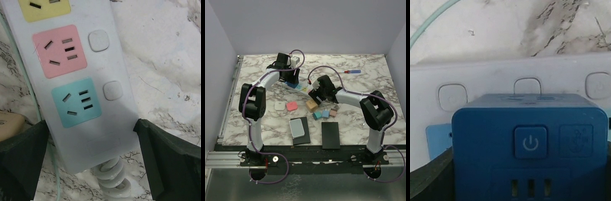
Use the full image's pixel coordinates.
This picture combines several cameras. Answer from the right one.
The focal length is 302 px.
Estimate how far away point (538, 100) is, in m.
0.135
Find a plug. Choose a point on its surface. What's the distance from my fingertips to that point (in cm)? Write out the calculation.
Where the fingertips would meet: pixel (536, 148), depth ≈ 14.9 cm
Plug: pixel (530, 172), depth ≈ 11.4 cm
Ahead = object depth - fingertip depth = 11.4 - 14.9 = -3.5 cm
Right of the fingertips ≈ -0.1 cm
Down from the fingertips ≈ 0.5 cm
Total distance = sqrt(ahead^2 + right^2 + down^2) = sqrt((-3.5)^2 + (-0.1)^2 + 0.5^2) = 3.5 cm
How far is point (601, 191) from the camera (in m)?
0.117
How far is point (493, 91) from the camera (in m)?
0.176
